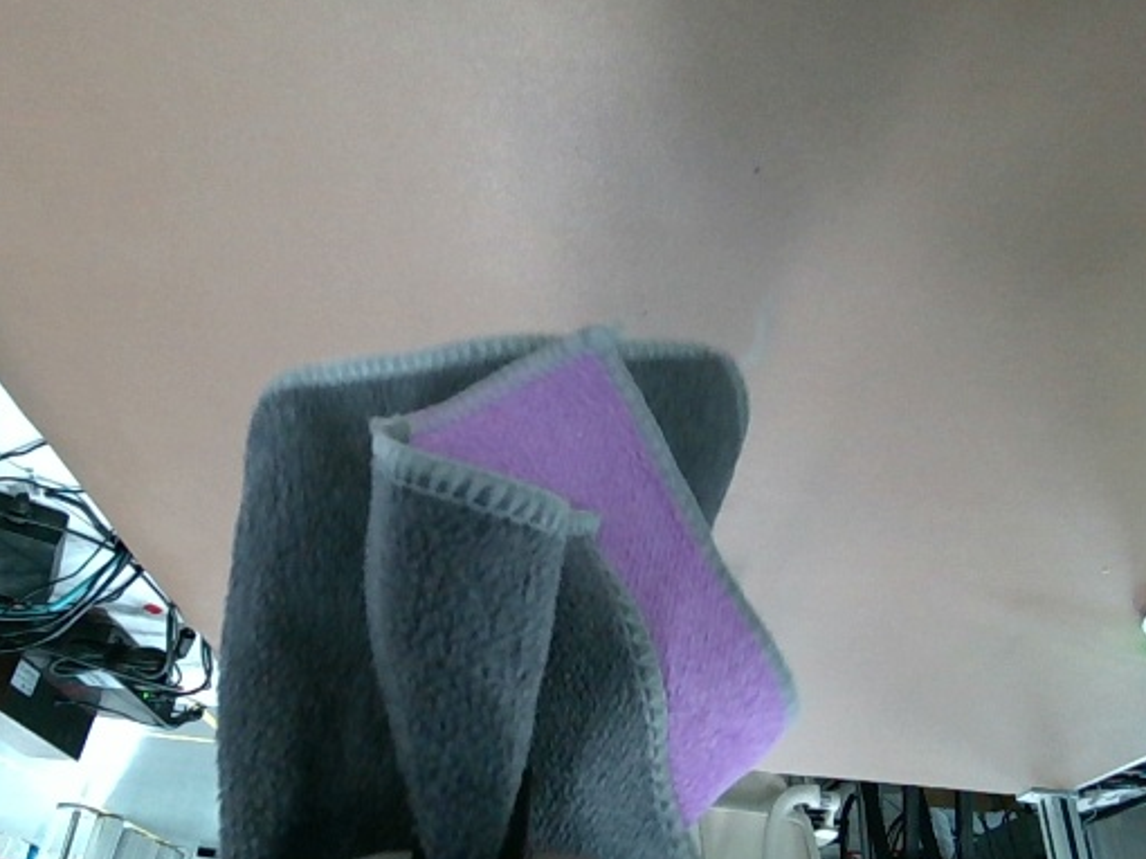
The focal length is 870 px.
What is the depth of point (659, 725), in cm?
15.6
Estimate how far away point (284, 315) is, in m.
0.527
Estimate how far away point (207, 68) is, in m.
0.400
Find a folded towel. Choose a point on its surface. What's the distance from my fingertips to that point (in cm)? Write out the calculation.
Where the fingertips would meet: at (485, 808), depth ≈ 16.4 cm
Folded towel: at (470, 621), depth ≈ 12.8 cm
Ahead = object depth − fingertip depth = 12.8 − 16.4 = -3.6 cm
Right of the fingertips ≈ 0.0 cm
Down from the fingertips ≈ -4.1 cm
Distance = √(ahead² + right² + down²) = √((-3.6)² + 0.0² + (-4.1)²) = 5.5 cm
